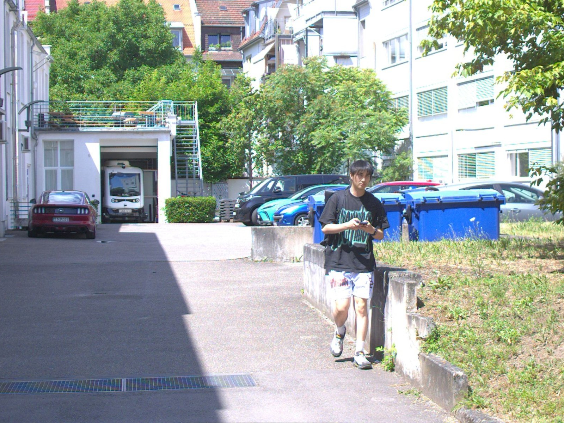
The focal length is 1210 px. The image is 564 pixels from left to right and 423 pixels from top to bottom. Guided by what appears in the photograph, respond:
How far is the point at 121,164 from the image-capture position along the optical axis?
53545 millimetres

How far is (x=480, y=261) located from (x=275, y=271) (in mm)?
8679

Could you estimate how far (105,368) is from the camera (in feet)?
34.9

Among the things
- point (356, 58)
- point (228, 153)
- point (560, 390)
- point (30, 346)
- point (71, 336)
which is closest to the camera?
point (560, 390)

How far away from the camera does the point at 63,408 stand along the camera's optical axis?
8.84 meters

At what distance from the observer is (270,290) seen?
1747 centimetres

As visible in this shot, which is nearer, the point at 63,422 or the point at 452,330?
the point at 63,422

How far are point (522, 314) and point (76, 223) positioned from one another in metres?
25.7

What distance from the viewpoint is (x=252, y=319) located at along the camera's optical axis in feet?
45.4

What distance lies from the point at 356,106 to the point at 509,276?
47.0m

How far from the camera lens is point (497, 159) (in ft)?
164

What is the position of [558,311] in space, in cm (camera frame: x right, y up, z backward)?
(209, -75, -919)

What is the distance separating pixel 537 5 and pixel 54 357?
5466mm

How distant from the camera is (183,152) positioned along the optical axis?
5693cm

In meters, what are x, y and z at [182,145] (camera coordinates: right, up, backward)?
(-4.69, 3.11, -56.90)

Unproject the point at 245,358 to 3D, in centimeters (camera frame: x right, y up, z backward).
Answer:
(-33, -135, -1114)

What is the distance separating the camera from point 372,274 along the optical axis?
10.3m

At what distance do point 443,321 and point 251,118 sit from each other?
4906cm

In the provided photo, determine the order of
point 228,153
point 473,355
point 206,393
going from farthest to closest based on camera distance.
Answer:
1. point 228,153
2. point 206,393
3. point 473,355

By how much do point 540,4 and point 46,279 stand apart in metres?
11.5

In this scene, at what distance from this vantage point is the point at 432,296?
991 centimetres

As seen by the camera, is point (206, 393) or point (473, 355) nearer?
point (473, 355)

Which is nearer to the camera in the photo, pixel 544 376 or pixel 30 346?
pixel 544 376
